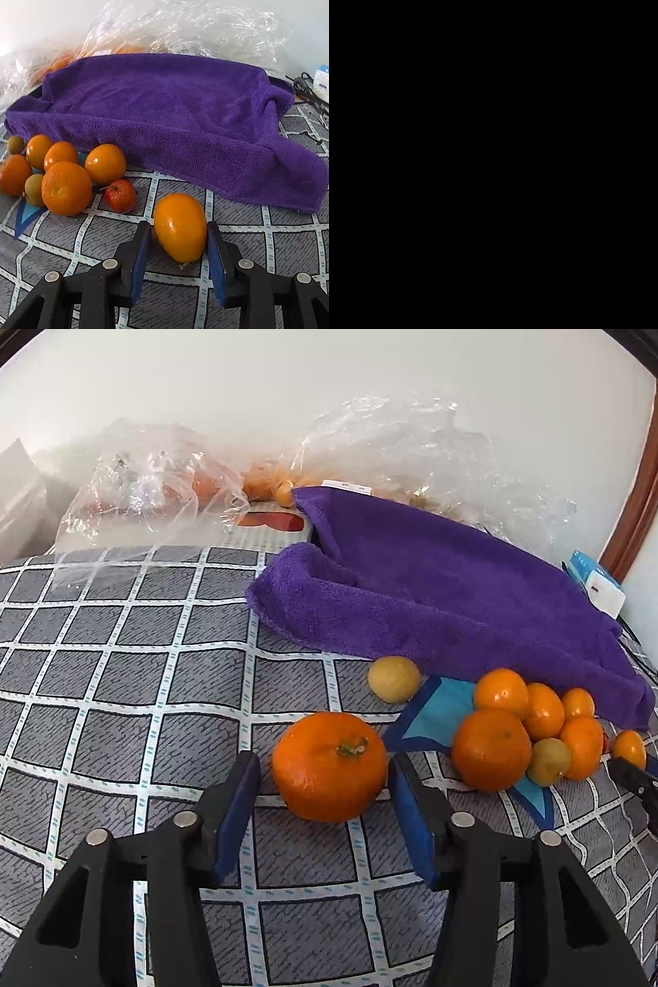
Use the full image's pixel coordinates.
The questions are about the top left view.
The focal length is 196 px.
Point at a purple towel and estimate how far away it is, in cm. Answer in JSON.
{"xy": [174, 117], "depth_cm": 19.9}
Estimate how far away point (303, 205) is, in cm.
12.6
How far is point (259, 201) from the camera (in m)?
0.13
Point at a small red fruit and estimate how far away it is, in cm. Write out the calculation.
Location: (121, 195)
Endpoints: (116, 180), (124, 213)
Size in pixels = √((124 - 116)² + (213 - 180)²) = 34 px
Real size ≈ 2.3 cm
Depth = focal length · real size / size in pixels = 196 · 2.3 / 34 = 13.3 cm
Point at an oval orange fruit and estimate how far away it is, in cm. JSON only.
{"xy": [181, 226], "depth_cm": 10.3}
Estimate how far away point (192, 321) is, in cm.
8.6
